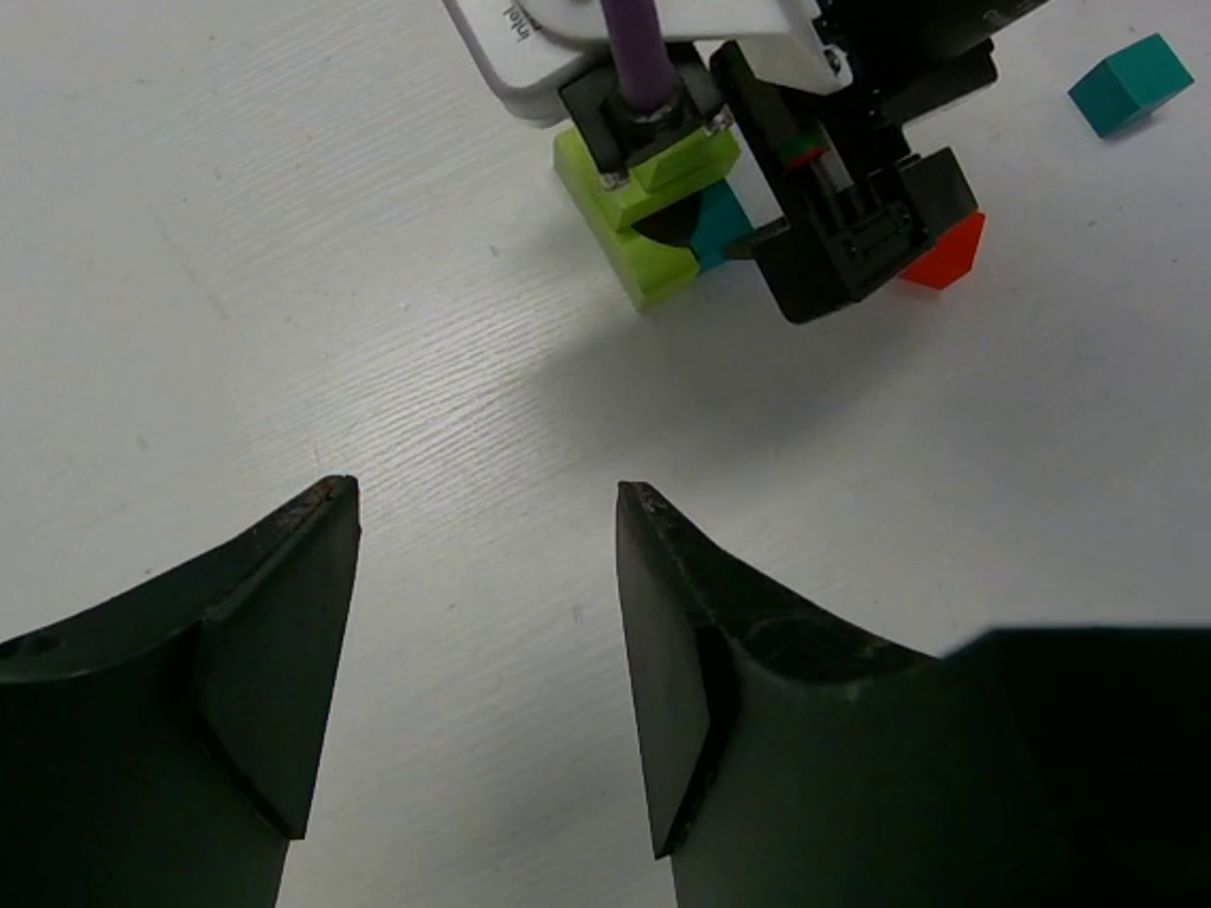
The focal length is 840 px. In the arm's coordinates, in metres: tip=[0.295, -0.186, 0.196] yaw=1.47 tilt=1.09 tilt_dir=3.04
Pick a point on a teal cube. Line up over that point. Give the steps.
Teal cube: at (1133, 82)
Spot straight below the gripper: (508, 543)
Error right in the picture ≈ 0.247 m
Error up in the picture ≈ 0.178 m
Picture right, in the arm's axes = (cos(yaw), sin(yaw)) = (cos(1.47), sin(1.47)) = (0.101, 0.995)
Picture up, in the arm's axes = (-sin(yaw), cos(yaw)) = (-0.995, 0.101)
Move = error right · picture right + error up · picture up = 0.247 · (0.101, 0.995) + 0.178 · (-0.995, 0.101) = (-0.152, 0.264) m
Goal = tip + move = (0.295, -0.186) + (-0.152, 0.264) = (0.143, 0.078) m
Distance to move = √((-0.152)² + 0.264²) = 0.305 m
Lined up to begin with (within 0.02 m)? 0.305 ≥ 0.02, so no
